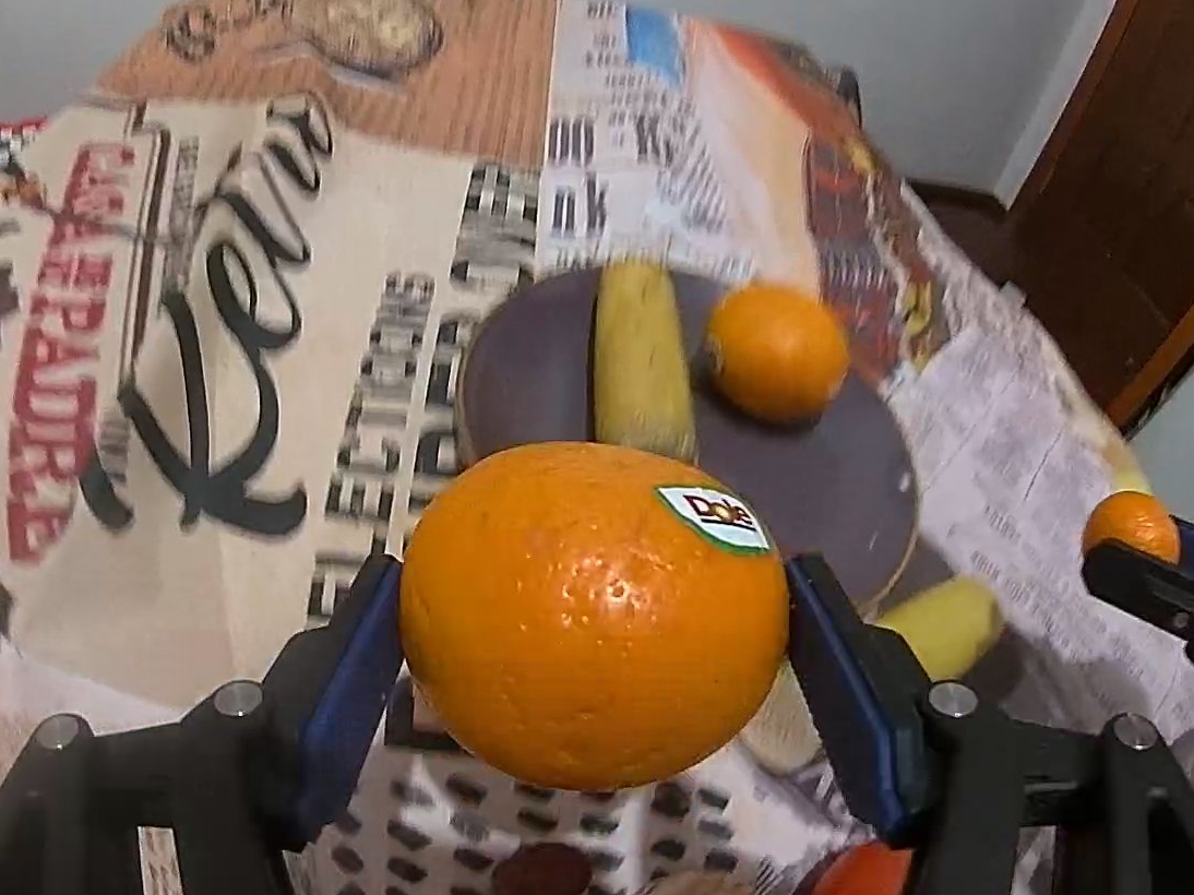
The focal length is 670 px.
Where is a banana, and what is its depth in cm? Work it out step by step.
Position in the image: (642, 367)
Edge pixels: (590, 360), (688, 360)
Span in pixels = 688 - 590 = 98 px
True span ≈ 3.7 cm
Distance from the camera = focal length × true span / span in pixels = 670 × 3.7 / 98 = 25.3 cm
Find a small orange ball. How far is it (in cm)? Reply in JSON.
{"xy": [1133, 522], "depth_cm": 15.6}
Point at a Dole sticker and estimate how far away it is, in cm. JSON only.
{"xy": [717, 518], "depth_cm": 10.6}
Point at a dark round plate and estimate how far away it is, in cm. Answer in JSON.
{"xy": [827, 476], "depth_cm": 27.3}
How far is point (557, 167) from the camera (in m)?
0.41
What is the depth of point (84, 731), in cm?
6.0
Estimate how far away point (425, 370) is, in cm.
26.6
